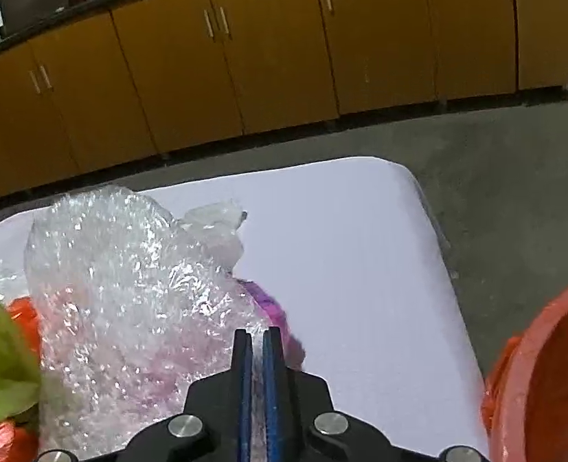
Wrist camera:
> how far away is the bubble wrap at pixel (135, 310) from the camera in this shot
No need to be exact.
Roughly 142 mm from the viewpoint.
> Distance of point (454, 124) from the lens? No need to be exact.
About 1563 mm.
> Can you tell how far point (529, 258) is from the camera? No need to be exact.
931 mm or so.
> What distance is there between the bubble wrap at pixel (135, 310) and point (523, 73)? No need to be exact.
It's about 1845 mm.
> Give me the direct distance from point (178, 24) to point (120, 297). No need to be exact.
It's about 1474 mm.
